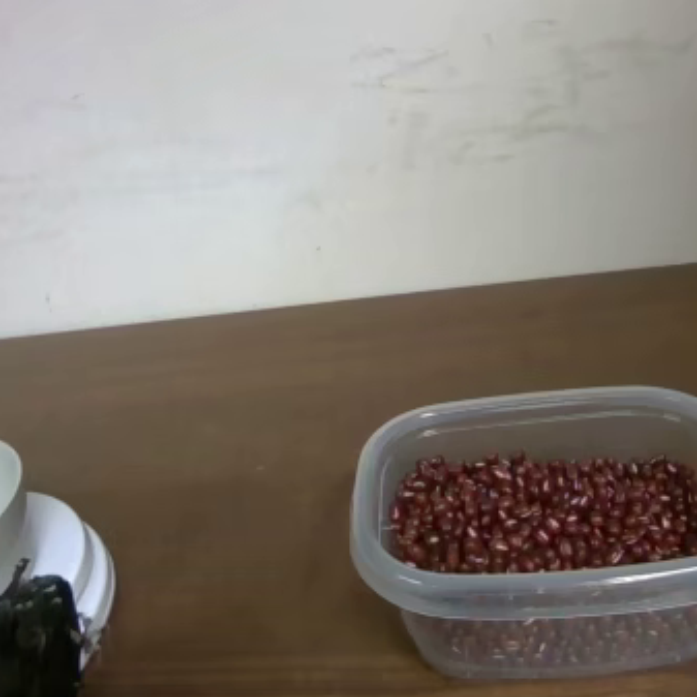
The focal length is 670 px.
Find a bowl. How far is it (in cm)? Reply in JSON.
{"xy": [592, 621], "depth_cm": 23.8}
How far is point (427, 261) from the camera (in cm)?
61.4
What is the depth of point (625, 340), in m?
0.51
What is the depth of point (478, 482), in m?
0.30
